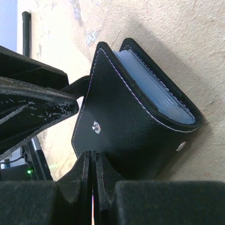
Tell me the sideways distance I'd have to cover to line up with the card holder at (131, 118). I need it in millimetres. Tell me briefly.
My estimate is 21 millimeters right.
